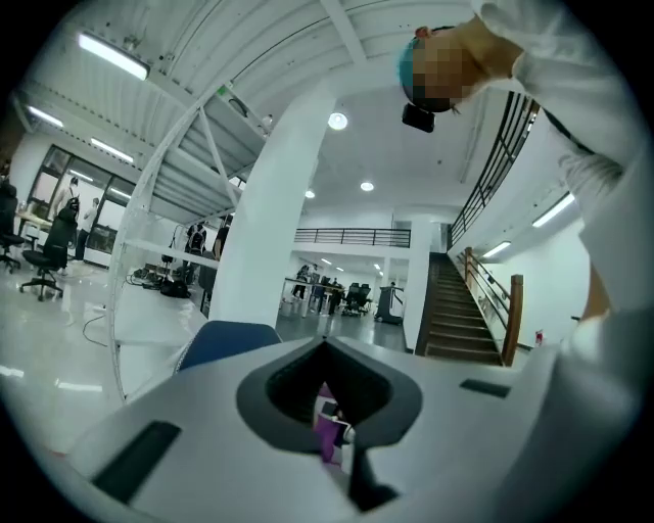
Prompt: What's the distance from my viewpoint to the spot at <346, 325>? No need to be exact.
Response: approximately 2.8 meters

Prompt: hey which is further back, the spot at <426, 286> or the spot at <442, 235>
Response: the spot at <442, 235>

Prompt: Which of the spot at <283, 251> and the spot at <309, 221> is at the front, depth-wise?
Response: the spot at <283, 251>

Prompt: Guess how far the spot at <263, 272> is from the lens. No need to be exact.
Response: approximately 0.6 meters

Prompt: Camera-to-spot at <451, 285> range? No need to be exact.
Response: approximately 2.8 meters

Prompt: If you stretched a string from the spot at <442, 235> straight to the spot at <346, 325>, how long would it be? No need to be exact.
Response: approximately 5.7 meters

